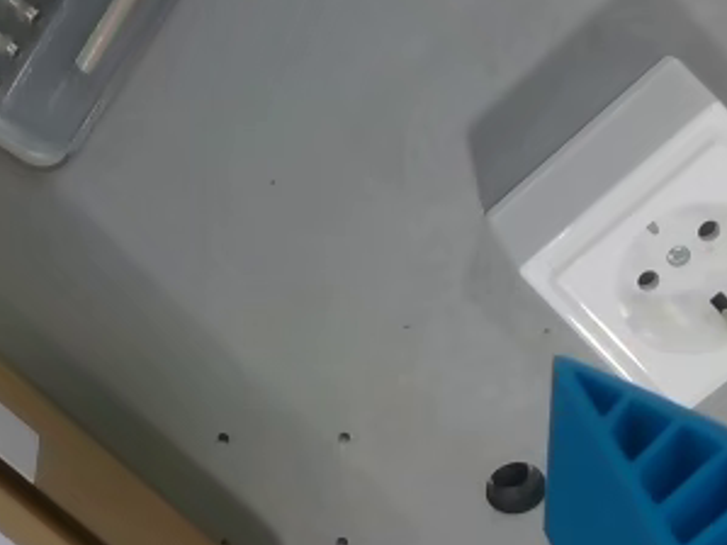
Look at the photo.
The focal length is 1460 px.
please estimate depth for the table seen at (365, 203)
I need it in centimeters. A rough figure will do. Just the number. Answer: 41
How far is the point at (171, 512) away from the point at (6, 434) (centimeters)? A rough figure will do. Just the number. Answer: 7
How far does the white socket seen at (674, 239) lie from the point of view of this shot (centimeters)? A rough figure will do. Just the number. Answer: 38
Tell me the distance between the table seen at (365, 203) and the white socket seen at (674, 239). I need it in centimeters. A rough figure will do. Just the number. Answer: 8
Can you tell how far the point at (266, 307) is from the camera (centimeters)? A rough figure will do. Just the number. Answer: 42
